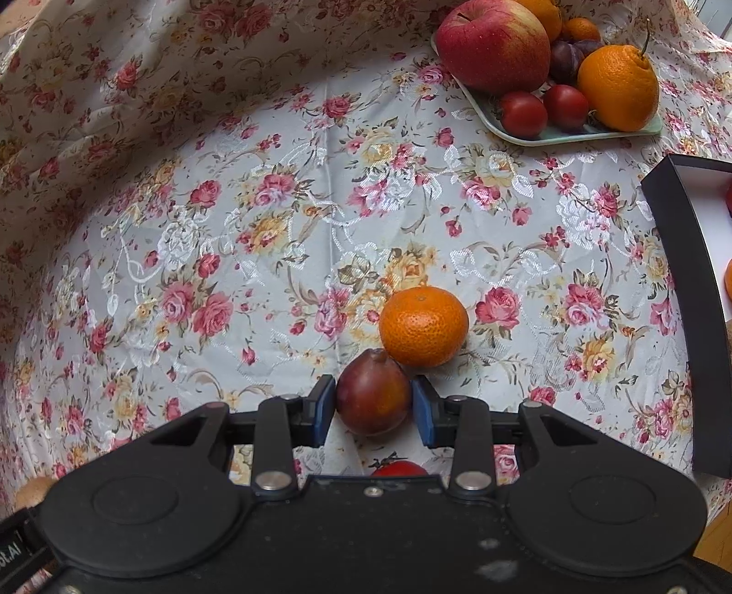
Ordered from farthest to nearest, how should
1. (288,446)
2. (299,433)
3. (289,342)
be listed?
1. (289,342)
2. (299,433)
3. (288,446)

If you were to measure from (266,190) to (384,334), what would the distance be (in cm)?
12.2

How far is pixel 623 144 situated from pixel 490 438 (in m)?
0.256

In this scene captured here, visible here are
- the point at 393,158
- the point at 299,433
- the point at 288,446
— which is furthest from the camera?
the point at 393,158

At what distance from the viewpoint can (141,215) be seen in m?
0.209

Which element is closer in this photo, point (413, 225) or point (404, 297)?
point (404, 297)

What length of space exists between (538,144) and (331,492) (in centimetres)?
21.9

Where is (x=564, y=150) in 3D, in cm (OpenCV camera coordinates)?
(13.0, -10.3, 19.3)

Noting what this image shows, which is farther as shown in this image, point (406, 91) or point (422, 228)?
point (406, 91)

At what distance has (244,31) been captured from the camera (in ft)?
0.567

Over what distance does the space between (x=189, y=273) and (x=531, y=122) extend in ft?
0.770

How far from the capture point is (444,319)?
14.3cm

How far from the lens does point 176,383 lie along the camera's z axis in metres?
0.175

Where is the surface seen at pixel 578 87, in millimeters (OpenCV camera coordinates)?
(151, -158, 183)

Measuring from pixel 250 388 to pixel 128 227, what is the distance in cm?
16.4

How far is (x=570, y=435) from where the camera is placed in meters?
0.070

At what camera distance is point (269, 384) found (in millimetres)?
171

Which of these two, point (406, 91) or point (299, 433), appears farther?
point (406, 91)

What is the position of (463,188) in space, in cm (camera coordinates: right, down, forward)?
(5.2, -6.6, 19.0)

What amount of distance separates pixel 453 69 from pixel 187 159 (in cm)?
20.2

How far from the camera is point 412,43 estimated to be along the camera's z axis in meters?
0.227

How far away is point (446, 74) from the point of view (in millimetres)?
217

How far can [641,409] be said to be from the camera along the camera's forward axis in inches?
5.84
